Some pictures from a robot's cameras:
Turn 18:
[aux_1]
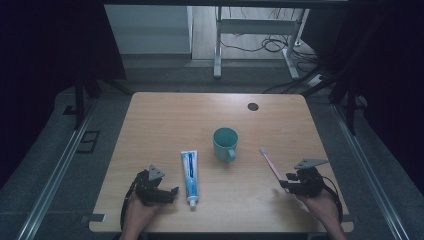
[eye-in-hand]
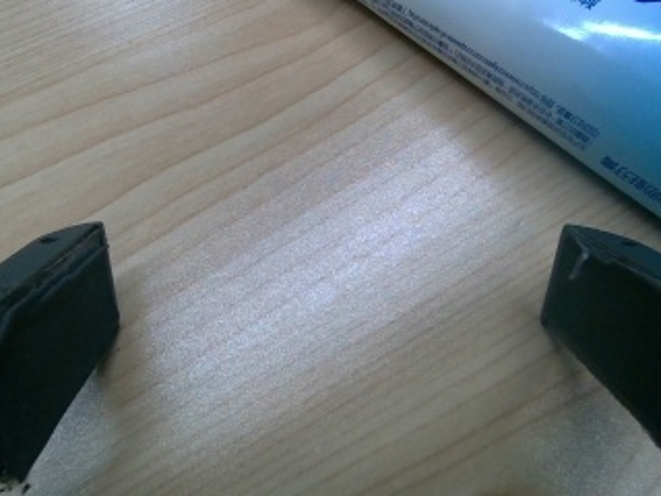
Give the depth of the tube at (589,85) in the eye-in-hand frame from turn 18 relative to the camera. 0.100 metres
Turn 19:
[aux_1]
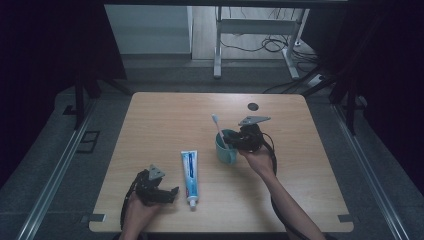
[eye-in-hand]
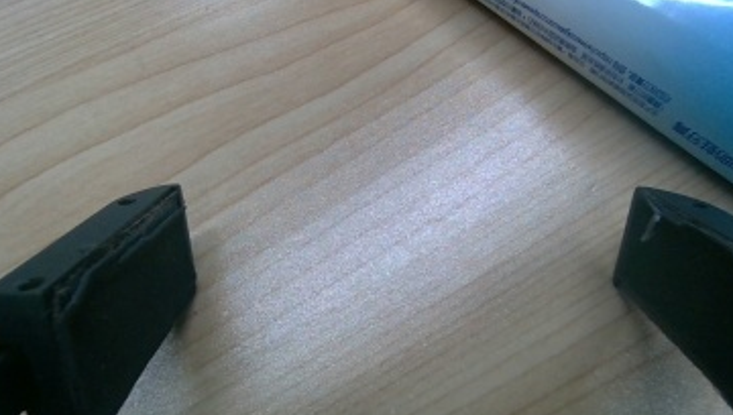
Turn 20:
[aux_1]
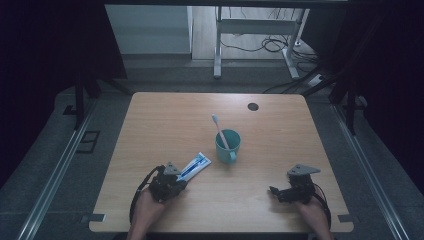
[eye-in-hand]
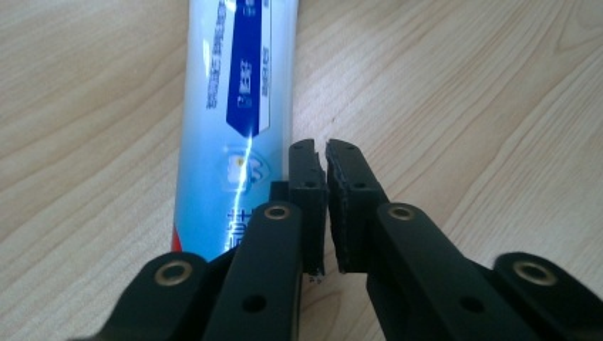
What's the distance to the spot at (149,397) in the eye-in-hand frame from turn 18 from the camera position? 0.089 metres
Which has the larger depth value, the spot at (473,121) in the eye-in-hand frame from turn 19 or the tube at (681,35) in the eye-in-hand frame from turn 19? the spot at (473,121) in the eye-in-hand frame from turn 19
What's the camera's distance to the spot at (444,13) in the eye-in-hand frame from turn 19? 0.129 metres
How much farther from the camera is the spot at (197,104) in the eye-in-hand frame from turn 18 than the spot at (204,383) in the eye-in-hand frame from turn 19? 0.028 metres
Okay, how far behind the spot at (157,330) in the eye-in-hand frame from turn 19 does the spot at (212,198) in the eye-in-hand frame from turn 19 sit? 0.030 metres
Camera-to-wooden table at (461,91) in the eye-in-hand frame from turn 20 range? 0.155 metres
